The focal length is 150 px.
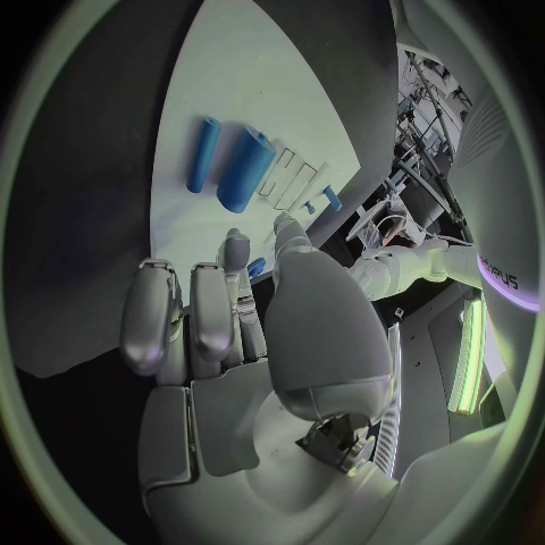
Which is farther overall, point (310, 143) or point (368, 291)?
point (368, 291)

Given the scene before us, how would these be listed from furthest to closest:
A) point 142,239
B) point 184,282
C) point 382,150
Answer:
point 382,150
point 184,282
point 142,239

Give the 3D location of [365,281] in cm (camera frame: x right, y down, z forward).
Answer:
(25.3, 2.0, 35.2)

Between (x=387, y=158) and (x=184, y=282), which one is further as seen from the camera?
(x=387, y=158)

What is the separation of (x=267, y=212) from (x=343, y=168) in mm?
175

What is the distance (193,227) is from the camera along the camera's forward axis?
165mm

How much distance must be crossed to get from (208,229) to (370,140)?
335 mm

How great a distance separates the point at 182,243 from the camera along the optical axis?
0.561 ft

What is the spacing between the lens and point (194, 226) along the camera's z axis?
164 millimetres

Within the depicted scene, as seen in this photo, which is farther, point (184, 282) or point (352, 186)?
point (352, 186)

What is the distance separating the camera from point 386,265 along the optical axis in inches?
13.03

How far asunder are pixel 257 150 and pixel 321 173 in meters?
0.160

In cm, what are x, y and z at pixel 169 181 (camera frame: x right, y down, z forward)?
(-8.2, -6.0, 10.4)

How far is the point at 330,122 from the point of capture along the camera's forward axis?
14.6 centimetres

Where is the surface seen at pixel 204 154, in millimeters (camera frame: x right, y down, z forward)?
(-46, -69, 95)

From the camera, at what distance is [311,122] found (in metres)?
0.135

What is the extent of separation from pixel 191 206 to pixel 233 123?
0.252 feet

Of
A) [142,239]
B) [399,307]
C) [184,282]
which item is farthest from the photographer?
[399,307]

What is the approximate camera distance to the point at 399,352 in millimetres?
1652

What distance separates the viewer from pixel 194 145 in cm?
9.5

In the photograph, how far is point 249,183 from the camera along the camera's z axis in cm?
12.3

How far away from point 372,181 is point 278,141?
0.508m

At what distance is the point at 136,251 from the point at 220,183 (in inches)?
4.37
